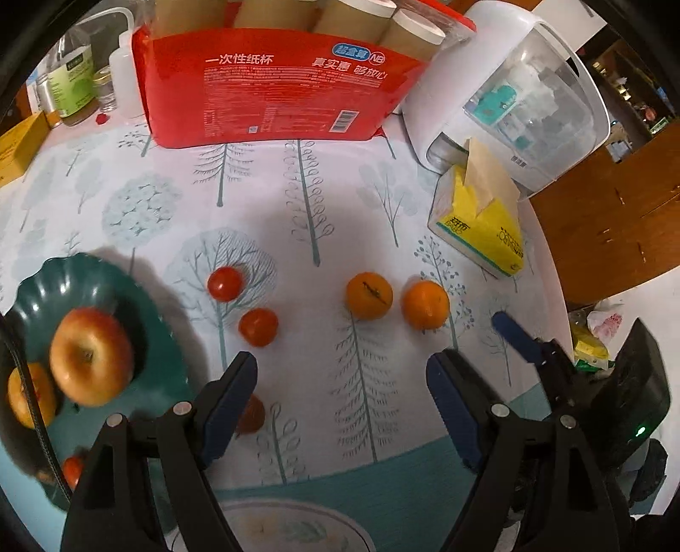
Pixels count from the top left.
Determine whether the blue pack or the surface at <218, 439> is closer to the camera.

I can't see the blue pack here.

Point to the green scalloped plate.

<127, 288>

